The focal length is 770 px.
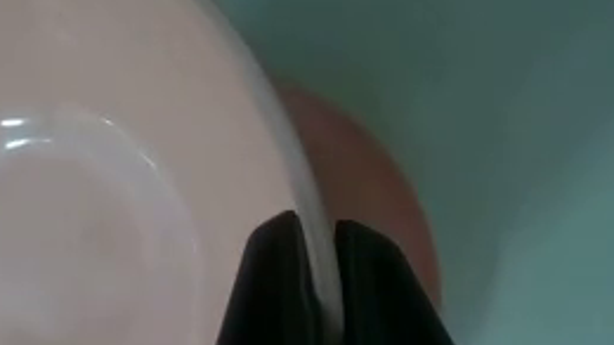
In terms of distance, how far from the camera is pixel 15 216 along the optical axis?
181mm

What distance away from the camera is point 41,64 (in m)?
0.163

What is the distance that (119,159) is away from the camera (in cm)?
17.4

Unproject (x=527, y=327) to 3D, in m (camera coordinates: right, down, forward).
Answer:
(0.063, 0.045, 0.222)

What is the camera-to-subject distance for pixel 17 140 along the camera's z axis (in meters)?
0.177

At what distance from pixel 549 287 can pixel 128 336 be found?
0.122 meters

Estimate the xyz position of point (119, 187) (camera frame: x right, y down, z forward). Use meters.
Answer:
(-0.043, 0.004, 0.177)

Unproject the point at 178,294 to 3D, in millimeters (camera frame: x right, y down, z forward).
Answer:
(-30, 28, 175)

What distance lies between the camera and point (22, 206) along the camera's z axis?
0.181 m

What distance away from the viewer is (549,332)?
220 mm

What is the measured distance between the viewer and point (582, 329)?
8.63 inches

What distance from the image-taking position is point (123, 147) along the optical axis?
0.566ft

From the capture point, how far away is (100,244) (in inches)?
7.09
